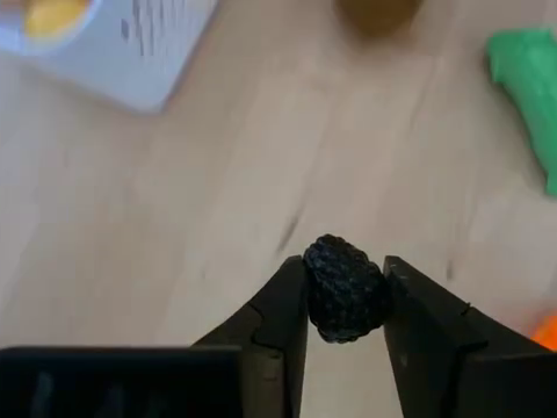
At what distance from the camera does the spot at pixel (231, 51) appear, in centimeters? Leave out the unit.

22.0

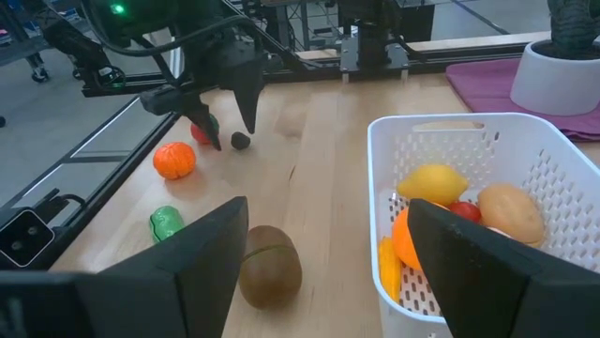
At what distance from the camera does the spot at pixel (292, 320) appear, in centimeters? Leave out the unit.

23.3

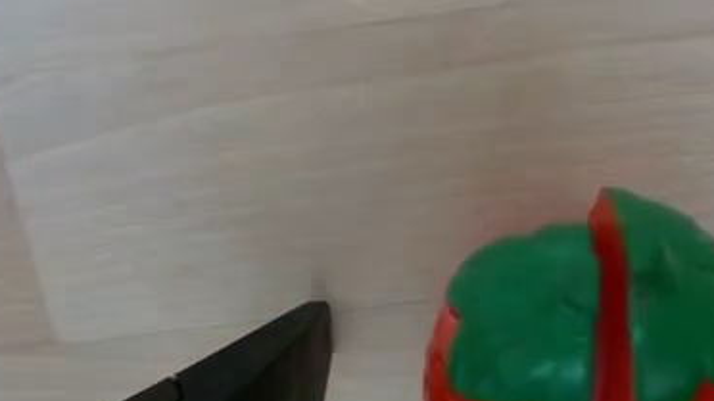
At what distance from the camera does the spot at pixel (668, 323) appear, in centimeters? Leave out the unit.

6.8

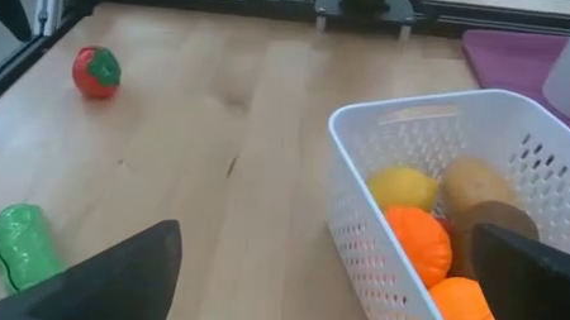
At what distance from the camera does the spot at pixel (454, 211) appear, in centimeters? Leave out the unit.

26.6

